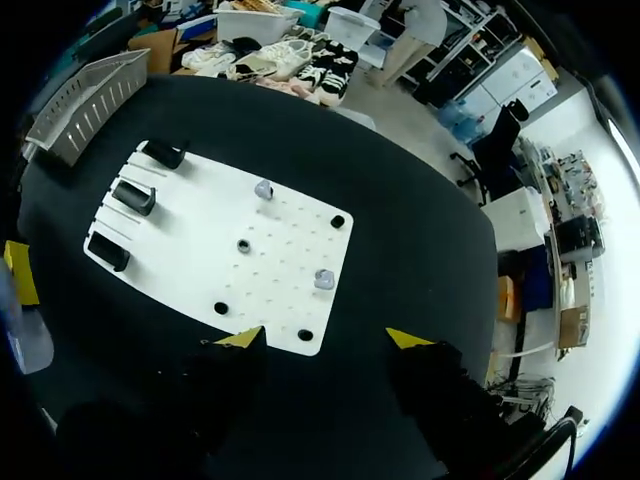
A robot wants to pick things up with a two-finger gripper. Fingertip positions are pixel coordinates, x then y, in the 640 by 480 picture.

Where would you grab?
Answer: [[309, 264], [322, 302]]

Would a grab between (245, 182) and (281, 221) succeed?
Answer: Yes

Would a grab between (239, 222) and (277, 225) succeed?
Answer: No

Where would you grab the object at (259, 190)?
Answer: [[243, 197], [279, 201]]

